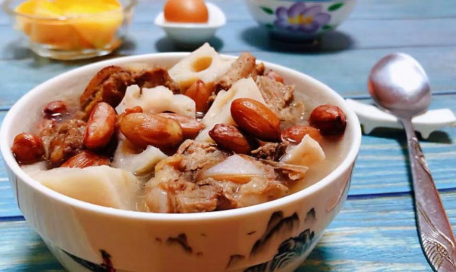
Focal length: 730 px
Between the spoon bowl at (x=400, y=85) and the meat chunk at (x=206, y=188), the distance is 14.9 centimetres.
The distance between the lens and the peanut at (x=151, y=130) is 23.7 centimetres.
The estimated depth of the spoon bowl at (x=400, y=85) from the camera is 33.7 centimetres.
